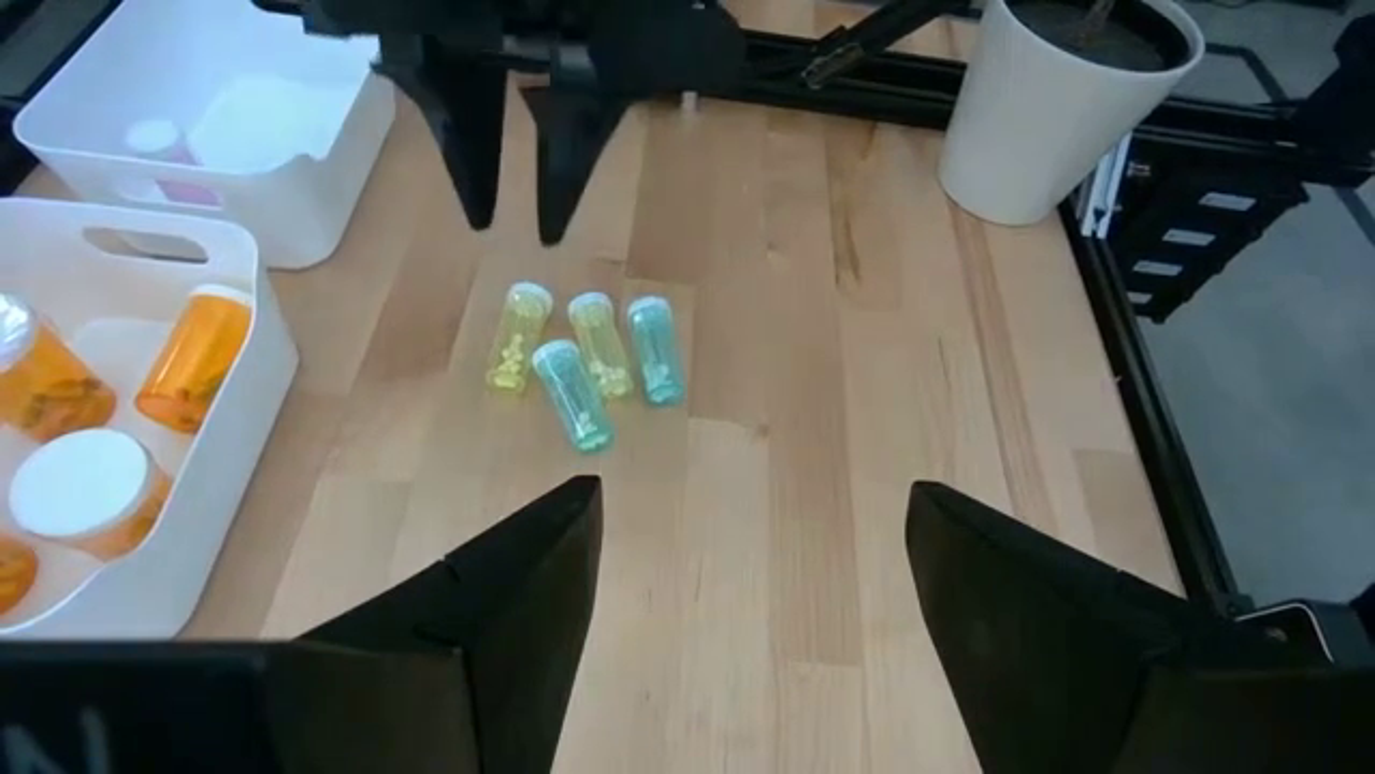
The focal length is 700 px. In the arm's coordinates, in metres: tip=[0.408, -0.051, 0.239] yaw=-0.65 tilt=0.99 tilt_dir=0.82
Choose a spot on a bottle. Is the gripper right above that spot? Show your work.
Bottle: at (574, 398)
Going straight down, the gripper lands at: (643, 762)
Offset right in the image ≈ -0.046 m
Offset up in the image ≈ 0.175 m
Image right, in the arm's axes = (cos(yaw), sin(yaw)) = (cos(-0.65), sin(-0.65)) = (0.796, -0.605)
Image up, in the arm's axes = (-sin(yaw), cos(yaw)) = (0.605, 0.796)
Move = offset right · image right + offset up · image up = -0.046 · (0.796, -0.605) + 0.175 · (0.605, 0.796) = (0.069, 0.167) m
Goal = tip + move = (0.408, -0.051) + (0.069, 0.167) = (0.477, 0.116) m
Length of the move = √(0.069² + 0.167²) = 0.181 m
Lined up (within 0.02 m)? 0.181 ≥ 0.02, so no
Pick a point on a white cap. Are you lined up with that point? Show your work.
White cap: at (82, 480)
Going straight down, the gripper lands at: (643, 762)
Offset right in the image ≈ -0.230 m
Offset up in the image ≈ 0.085 m
Image right, in the arm's axes = (cos(yaw), sin(yaw)) = (cos(-0.65), sin(-0.65)) = (0.796, -0.605)
Image up, in the arm's axes = (-sin(yaw), cos(yaw)) = (0.605, 0.796)
Move = offset right · image right + offset up · image up = -0.230 · (0.796, -0.605) + 0.085 · (0.605, 0.796) = (-0.132, 0.207) m
Goal = tip + move = (0.408, -0.051) + (-0.132, 0.207) = (0.276, 0.156) m
Length of the move = √((-0.132)² + 0.207²) = 0.246 m
Lined up (within 0.02 m)? 0.246 ≥ 0.02, so no
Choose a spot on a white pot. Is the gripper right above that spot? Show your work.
White pot: at (1047, 106)
Going straight down, the gripper lands at: (643, 762)
Offset right in the image ≈ 0.235 m
Offset up in the image ≈ 0.358 m
Image right, in the arm's axes = (cos(yaw), sin(yaw)) = (cos(-0.65), sin(-0.65)) = (0.796, -0.605)
Image up, in the arm's axes = (-sin(yaw), cos(yaw)) = (0.605, 0.796)
Move = offset right · image right + offset up · image up = 0.235 · (0.796, -0.605) + 0.358 · (0.605, 0.796) = (0.404, 0.143) m
Goal = tip + move = (0.408, -0.051) + (0.404, 0.143) = (0.812, 0.092) m
Length of the move = √(0.404² + 0.143²) = 0.429 m
Lined up (within 0.02 m)? 0.429 ≥ 0.02, so no
